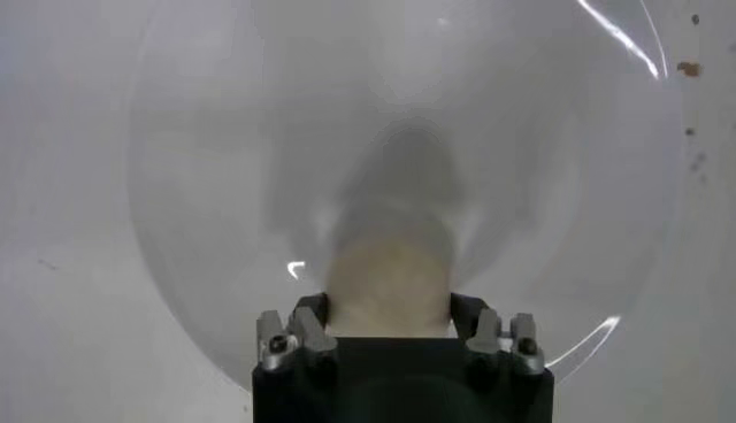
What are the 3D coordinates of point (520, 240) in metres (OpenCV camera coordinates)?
(0.095, 0.018, 0.241)

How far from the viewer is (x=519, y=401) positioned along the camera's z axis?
12.5 centimetres

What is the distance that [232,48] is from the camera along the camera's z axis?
0.219 meters

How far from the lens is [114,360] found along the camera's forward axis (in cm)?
24.7

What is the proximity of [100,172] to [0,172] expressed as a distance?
6.1cm

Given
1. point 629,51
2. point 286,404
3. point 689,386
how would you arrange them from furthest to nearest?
point 689,386 → point 629,51 → point 286,404

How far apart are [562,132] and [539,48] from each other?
2.07 inches

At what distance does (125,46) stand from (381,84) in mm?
158

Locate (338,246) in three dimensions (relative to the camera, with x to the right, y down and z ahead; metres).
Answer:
(-0.021, 0.021, 0.239)

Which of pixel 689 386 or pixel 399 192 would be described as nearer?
pixel 399 192

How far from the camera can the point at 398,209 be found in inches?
9.32

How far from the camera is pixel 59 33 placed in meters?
0.227

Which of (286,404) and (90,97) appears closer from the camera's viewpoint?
(286,404)

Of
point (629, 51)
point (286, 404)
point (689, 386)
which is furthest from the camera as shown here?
point (689, 386)

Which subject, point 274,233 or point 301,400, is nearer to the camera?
point 301,400

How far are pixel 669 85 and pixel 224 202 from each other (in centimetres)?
28.9

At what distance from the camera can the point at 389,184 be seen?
235 mm

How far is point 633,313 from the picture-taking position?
250mm

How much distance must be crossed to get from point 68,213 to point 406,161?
0.217 meters

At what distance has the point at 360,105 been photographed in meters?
0.231

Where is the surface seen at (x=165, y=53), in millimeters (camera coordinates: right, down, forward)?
(-116, -89, 209)

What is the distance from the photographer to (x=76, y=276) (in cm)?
24.1

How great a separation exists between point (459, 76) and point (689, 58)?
5.79 inches
